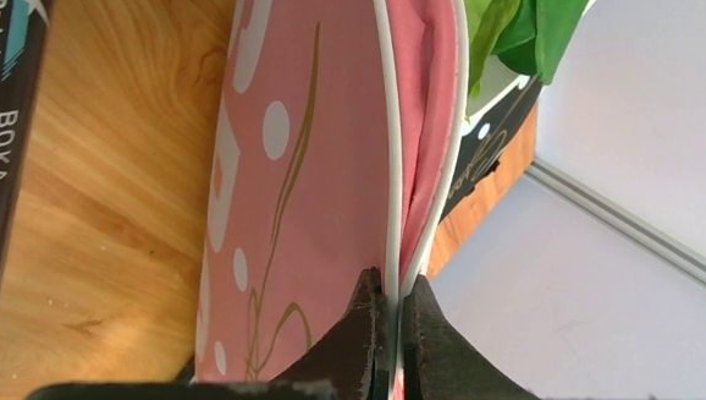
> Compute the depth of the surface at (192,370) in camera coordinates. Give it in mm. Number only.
441
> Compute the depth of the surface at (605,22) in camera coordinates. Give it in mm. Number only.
559
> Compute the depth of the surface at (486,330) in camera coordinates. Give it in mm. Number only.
826
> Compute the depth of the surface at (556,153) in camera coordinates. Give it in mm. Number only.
840
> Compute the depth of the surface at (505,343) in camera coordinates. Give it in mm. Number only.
810
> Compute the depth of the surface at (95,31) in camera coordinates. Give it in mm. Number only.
247
